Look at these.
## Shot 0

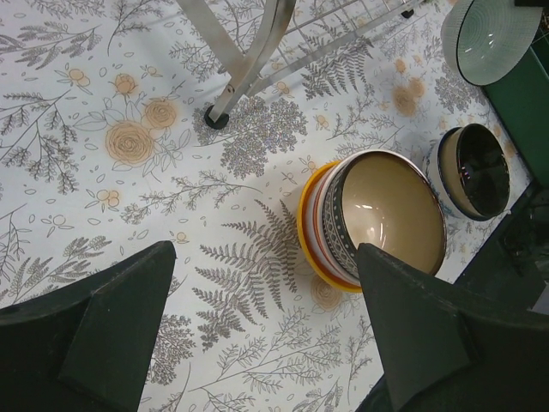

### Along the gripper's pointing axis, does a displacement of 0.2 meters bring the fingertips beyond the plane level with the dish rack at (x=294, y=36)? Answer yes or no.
no

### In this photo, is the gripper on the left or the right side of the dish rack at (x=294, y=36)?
left

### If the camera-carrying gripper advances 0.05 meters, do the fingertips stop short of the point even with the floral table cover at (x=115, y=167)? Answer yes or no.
yes

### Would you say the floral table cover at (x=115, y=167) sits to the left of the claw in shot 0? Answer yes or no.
yes

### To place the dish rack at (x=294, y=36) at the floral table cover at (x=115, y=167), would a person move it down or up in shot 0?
down

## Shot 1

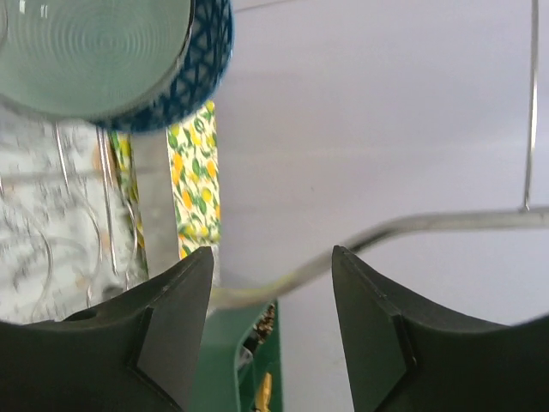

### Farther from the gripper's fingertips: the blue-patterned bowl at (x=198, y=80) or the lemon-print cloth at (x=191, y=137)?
the lemon-print cloth

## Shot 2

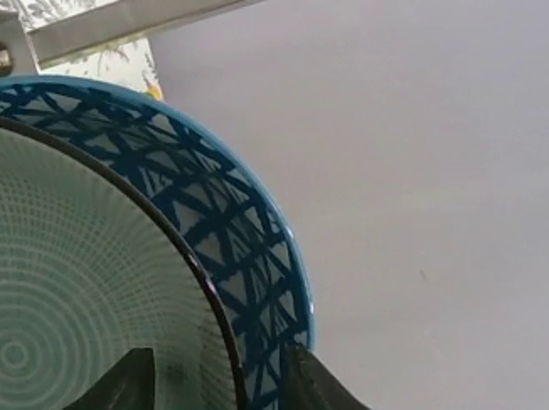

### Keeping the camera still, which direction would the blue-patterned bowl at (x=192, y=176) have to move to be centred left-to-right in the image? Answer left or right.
right

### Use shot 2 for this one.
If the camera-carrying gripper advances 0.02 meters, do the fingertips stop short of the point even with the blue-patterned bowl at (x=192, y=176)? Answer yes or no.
yes

